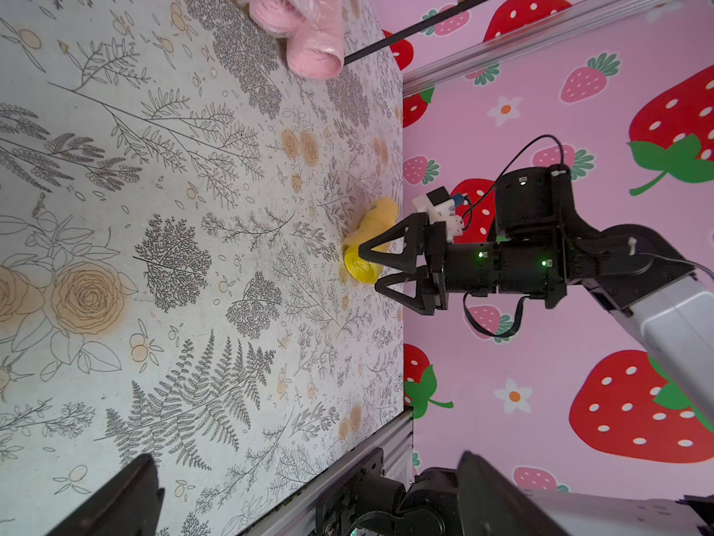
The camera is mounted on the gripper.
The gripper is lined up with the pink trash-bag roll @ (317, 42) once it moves 0 cm right and 15 cm up.
